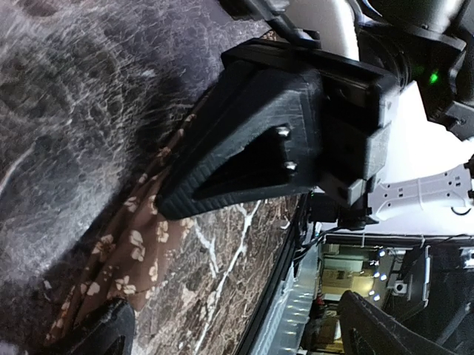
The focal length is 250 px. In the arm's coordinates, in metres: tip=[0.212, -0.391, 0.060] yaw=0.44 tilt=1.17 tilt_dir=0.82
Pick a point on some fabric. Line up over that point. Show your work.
Fabric: pixel (127, 265)
Where the gripper would land: (156, 290)
Gap right in the picture ≈ -0.015 m
Gap up in the picture ≈ 0.019 m
Picture right, in the arm's axes = (cos(yaw), sin(yaw)) = (cos(0.44), sin(0.44)) = (0.905, 0.426)
Picture up, in the arm's axes = (-sin(yaw), cos(yaw)) = (-0.426, 0.905)
Move = gap right × picture right + gap up × picture up = -0.015 × (0.905, 0.426) + 0.019 × (-0.426, 0.905) = (-0.022, 0.011) m
New position = tip + move = (0.212, -0.391) + (-0.022, 0.011) = (0.190, -0.380) m
Length of the move = √((-0.022)² + 0.011²) = 0.025 m
Lined up before the move (within 0.02 m)? 0.025 ≥ 0.02, so no
